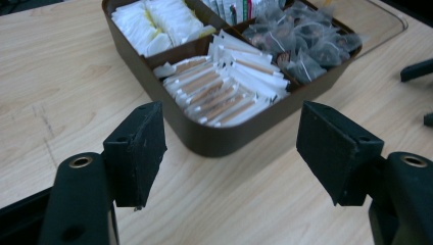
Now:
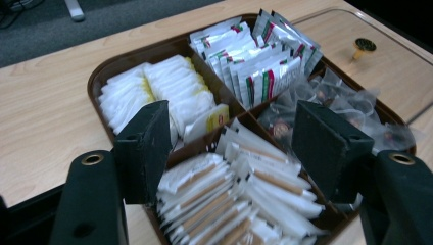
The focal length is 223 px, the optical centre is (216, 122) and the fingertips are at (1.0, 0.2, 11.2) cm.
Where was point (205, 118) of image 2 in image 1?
[197, 34]
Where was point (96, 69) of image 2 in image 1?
[104, 0]
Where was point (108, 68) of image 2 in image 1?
[115, 1]
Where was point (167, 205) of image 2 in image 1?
[169, 80]
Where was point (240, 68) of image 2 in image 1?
out of view
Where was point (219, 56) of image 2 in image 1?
out of view
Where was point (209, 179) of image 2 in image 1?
[201, 65]
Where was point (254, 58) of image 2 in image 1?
out of view
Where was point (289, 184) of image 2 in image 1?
[263, 68]
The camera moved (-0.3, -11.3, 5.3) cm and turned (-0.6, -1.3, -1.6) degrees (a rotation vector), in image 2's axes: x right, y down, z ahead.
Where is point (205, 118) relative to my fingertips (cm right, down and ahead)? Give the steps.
In image 1: (197, 34)
Lens distortion: small
Corrected for the turn = (197, 34) rotated by (0.6, 1.3, 1.6) degrees = (205, 31)
Parallax in y = 31 − 118 = -87 px
Pixels from centre = 31 − 122 = -91 px
Depth = (focal length × move down − pixels from centre × move ahead) ÷ parallax = (223 × (-11.3) − (-91) × 5.3) ÷ (-87) = (-2519.9 − (-482.3)) ÷ (-87) = -2037.6 ÷ (-87) = 23.4 cm
Right of the camera = (x − centre x) × depth ÷ focal length = (205 − 216) × 23.4 ÷ 223 = -1.2 cm
Down from the camera = (y − centre y) × depth ÷ focal length = (118 − 122) × 23.4 ÷ 223 = -0.4 cm
From the fingertips = (right, down, depth) − fingertips = (-1.2, -0.4, 23.4) − (1.0, 0.2, 11.2) = (-2.2, -0.6, 12.2) cm
Is that point where the fingertips would close? no
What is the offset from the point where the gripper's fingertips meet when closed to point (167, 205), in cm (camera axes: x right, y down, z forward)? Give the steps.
In image 1: (169, 80)
Lens distortion: small
Corrected for the turn = (169, 80) rotated by (0.6, 1.3, 1.6) degrees = (175, 77)
Parallax in y = 77 − 205 = -128 px
Pixels from centre = 77 − 122 = -45 px
Depth = (focal length × move down − pixels from centre × move ahead) ÷ parallax = (223 × (-11.3) − (-45) × 5.3) ÷ (-128) = (-2519.9 − (-238.5)) ÷ (-128) = -2281.4 ÷ (-128) = 17.8 cm
Right of the camera = (x − centre x) × depth ÷ focal length = (167 − 216) × 17.8 ÷ 223 = -3.9 cm
Down from the camera = (y − centre y) × depth ÷ focal length = (205 − 122) × 17.8 ÷ 223 = 6.6 cm
From the fingertips = (right, down, depth) − fingertips = (-3.9, 6.6, 17.8) − (1.0, 0.2, 11.2) = (-4.9, 6.4, 6.6) cm
Is that point where the fingertips would close? no
